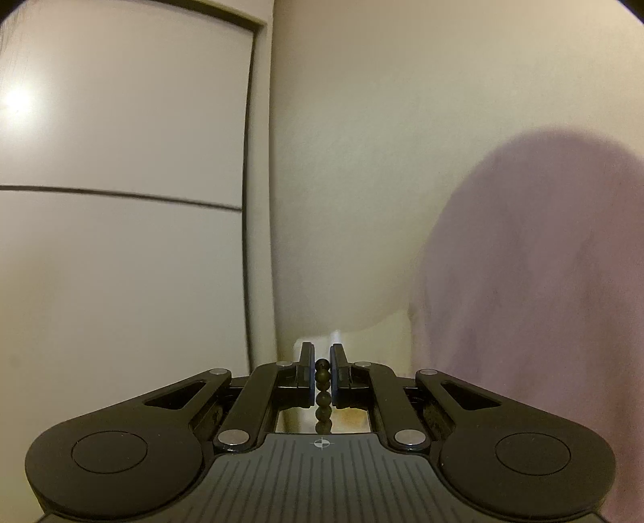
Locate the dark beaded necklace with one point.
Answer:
[323,398]

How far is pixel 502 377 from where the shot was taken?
27.3 cm

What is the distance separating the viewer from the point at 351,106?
453mm

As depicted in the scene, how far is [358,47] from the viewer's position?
434 mm

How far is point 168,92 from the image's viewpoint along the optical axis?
51.8cm

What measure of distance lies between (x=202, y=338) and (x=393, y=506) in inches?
21.85

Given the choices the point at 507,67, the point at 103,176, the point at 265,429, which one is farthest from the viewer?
the point at 103,176

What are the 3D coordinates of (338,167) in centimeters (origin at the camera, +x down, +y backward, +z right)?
(-18.5, -48.6, 2.9)

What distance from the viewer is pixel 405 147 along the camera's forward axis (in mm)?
386

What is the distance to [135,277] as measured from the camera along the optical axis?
1.532ft

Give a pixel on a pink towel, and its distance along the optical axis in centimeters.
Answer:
(543, 282), 24.2 centimeters

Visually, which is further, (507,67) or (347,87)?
(347,87)

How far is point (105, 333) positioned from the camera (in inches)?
16.18

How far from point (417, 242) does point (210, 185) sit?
44.2 centimetres

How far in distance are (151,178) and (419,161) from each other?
485mm

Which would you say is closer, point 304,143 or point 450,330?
point 450,330

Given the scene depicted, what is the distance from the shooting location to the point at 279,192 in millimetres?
599

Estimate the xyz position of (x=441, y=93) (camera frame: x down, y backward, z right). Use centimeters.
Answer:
(-25.2, -33.2, 16.5)

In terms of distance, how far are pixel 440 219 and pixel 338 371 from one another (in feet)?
0.99
